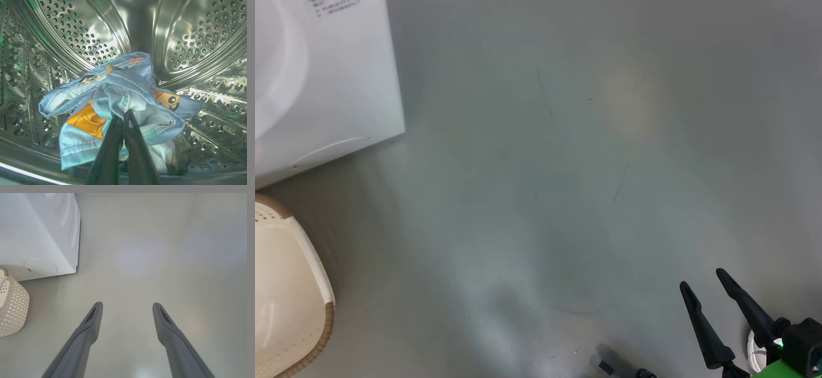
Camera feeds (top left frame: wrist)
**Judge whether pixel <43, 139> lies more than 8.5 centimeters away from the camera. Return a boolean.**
True

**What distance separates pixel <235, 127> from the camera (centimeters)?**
It's roughly 18.2 centimeters from the lens.

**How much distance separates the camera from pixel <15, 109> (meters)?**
Estimated at 0.201 meters.

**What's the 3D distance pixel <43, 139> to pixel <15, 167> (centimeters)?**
Straight line: 10.1 centimeters.

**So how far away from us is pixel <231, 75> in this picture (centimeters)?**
Looks like 22.0 centimeters.

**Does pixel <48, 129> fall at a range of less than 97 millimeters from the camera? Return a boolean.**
False

